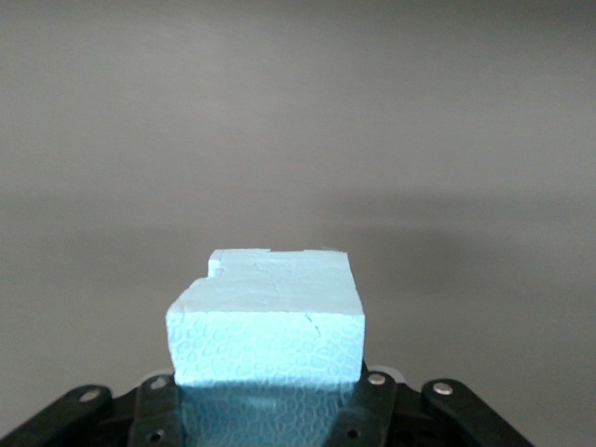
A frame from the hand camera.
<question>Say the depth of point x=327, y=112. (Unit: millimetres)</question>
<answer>382 millimetres</answer>
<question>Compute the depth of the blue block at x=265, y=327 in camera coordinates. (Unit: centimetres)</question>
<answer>10.8 centimetres</answer>
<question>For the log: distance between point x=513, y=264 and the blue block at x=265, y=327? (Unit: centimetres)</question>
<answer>39.6 centimetres</answer>
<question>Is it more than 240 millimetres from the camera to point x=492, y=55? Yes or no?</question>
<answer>yes</answer>
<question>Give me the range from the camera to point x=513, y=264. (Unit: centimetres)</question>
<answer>41.1 centimetres</answer>
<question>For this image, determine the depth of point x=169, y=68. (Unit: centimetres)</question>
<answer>38.0 centimetres</answer>
